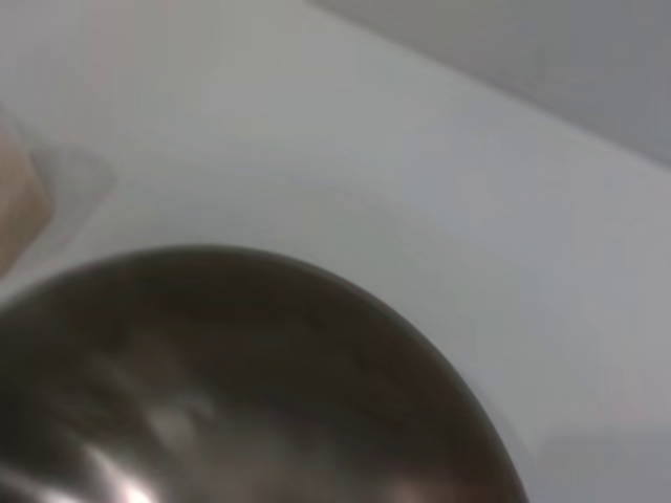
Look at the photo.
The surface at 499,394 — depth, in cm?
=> 28.9 centimetres
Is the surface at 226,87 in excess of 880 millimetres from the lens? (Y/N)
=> N
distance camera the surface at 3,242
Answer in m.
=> 0.297 metres
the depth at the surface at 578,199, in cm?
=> 35.0 centimetres
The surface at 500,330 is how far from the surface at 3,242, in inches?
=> 9.3 inches
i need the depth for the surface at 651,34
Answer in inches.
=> 12.5 inches
